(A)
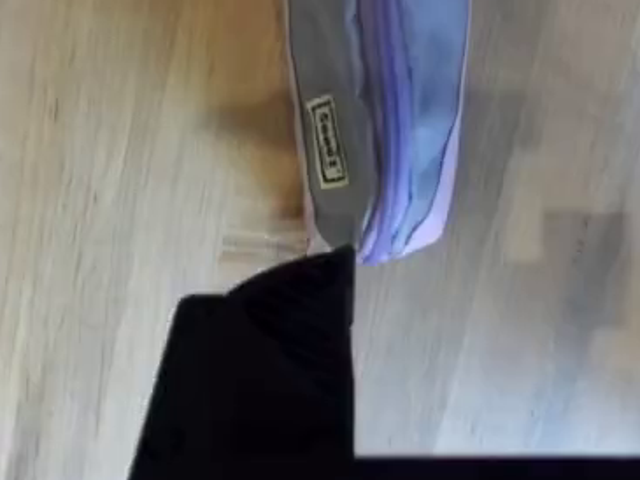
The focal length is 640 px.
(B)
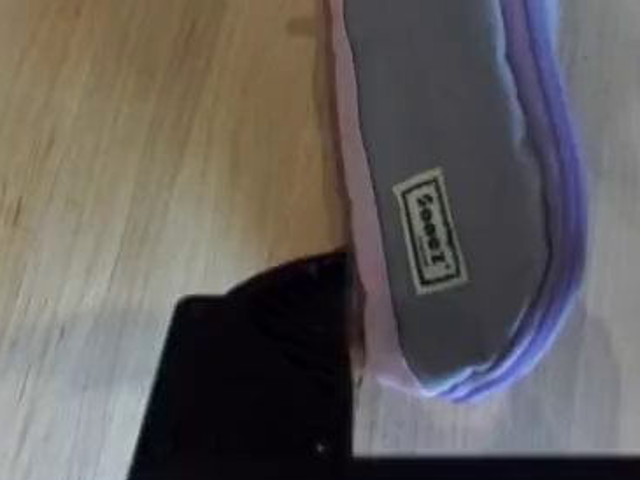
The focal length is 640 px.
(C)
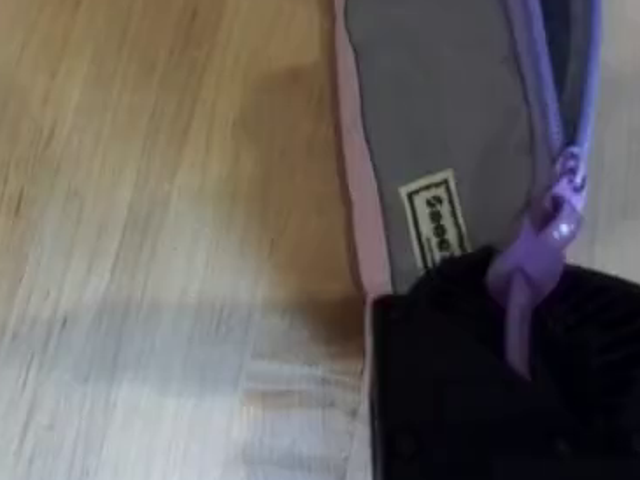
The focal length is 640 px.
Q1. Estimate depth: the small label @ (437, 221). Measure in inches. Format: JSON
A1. {"value_in": 7.9}

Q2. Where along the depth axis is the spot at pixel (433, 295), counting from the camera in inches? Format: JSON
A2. {"value_in": 6.7}

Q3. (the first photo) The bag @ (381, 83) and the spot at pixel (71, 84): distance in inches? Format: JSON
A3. {"value_in": 7.6}

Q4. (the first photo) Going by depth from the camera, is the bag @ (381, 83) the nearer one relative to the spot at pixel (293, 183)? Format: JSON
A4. {"value": true}

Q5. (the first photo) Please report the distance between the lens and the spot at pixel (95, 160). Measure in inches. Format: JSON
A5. {"value_in": 13.9}

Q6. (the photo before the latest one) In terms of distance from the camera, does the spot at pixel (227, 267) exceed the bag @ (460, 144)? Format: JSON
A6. {"value": true}

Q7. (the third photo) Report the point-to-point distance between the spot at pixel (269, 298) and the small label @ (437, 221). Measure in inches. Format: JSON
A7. {"value_in": 3.6}

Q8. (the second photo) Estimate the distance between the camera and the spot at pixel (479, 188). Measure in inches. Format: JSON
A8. {"value_in": 7.7}

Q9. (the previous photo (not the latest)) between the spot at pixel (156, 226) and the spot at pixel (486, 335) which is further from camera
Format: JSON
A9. {"value": "spot at pixel (156, 226)"}

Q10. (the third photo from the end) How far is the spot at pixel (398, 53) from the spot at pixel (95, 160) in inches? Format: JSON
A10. {"value_in": 7.4}

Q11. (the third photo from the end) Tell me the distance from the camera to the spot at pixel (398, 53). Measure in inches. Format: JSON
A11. {"value_in": 9.6}

